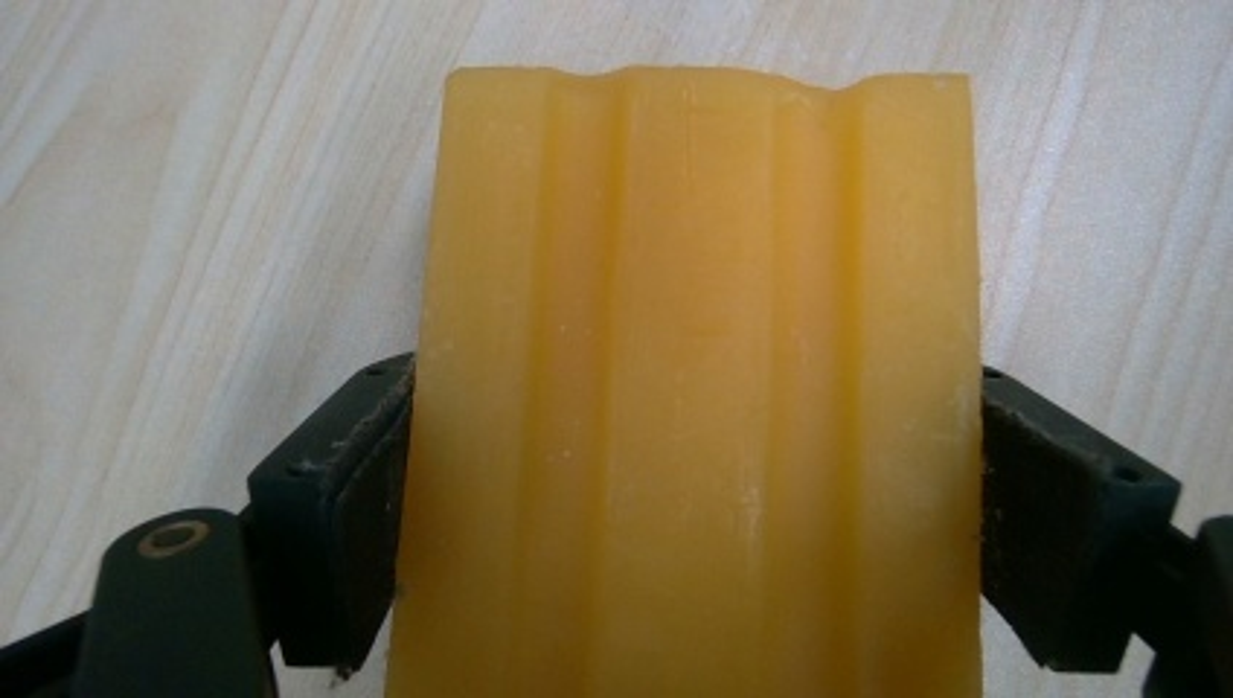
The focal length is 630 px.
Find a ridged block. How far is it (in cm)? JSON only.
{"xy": [699, 394], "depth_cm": 7.0}
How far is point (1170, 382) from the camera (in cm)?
10.5
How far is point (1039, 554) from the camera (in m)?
0.070
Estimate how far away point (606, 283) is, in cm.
7.2
